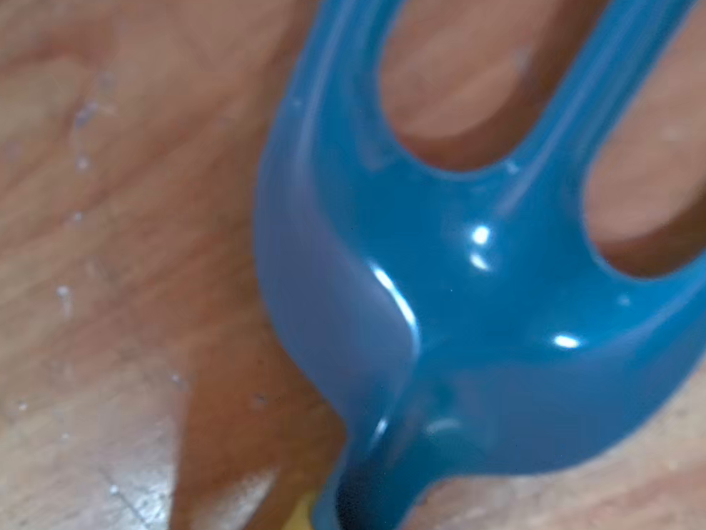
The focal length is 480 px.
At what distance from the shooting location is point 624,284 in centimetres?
7.9

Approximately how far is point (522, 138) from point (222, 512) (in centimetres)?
8.0

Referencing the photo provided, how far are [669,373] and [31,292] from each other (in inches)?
4.18

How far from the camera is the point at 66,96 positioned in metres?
0.066

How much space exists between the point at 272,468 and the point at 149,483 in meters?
0.024

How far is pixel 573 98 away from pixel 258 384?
0.204 feet

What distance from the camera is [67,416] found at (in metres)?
0.079

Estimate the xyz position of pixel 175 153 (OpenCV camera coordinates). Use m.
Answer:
(-0.026, -0.015, 0.070)

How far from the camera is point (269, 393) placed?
8.2cm

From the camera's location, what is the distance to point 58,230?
70mm

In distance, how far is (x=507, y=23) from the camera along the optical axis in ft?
0.233

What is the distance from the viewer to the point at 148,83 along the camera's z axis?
6.7cm

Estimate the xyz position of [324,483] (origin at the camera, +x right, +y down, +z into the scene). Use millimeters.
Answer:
(-5, 37, 85)

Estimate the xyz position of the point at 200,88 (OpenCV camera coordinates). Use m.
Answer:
(-0.022, -0.023, 0.068)

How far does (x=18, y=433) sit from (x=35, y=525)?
0.066 feet

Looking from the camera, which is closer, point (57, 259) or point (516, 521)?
point (57, 259)

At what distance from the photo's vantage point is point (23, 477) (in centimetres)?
8.1

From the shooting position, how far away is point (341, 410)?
80 millimetres

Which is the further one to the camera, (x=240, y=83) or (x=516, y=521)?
(x=516, y=521)

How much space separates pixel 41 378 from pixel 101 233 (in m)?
0.028

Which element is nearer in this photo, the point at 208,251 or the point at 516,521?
the point at 208,251
